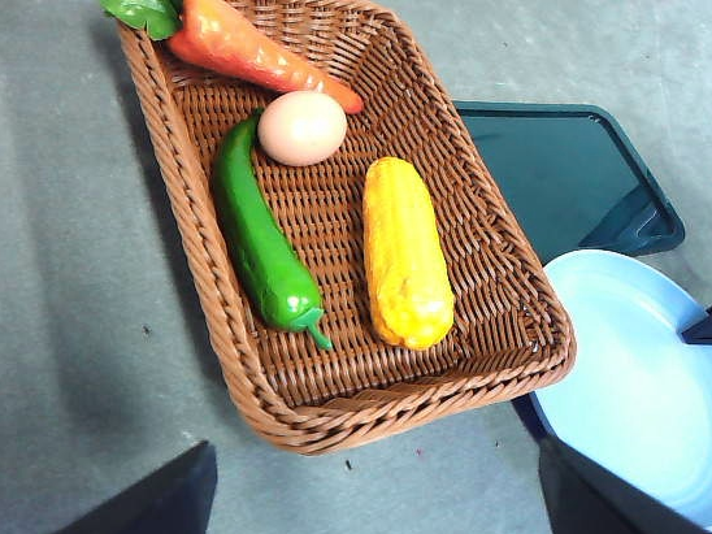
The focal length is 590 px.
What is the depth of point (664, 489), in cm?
38.7
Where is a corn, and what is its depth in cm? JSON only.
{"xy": [406, 251], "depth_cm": 32.3}
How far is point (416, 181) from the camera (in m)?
0.36
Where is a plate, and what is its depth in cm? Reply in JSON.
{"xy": [645, 389], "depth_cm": 42.7}
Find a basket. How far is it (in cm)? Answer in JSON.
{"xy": [278, 403], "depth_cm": 24.4}
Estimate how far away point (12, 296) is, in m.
0.29
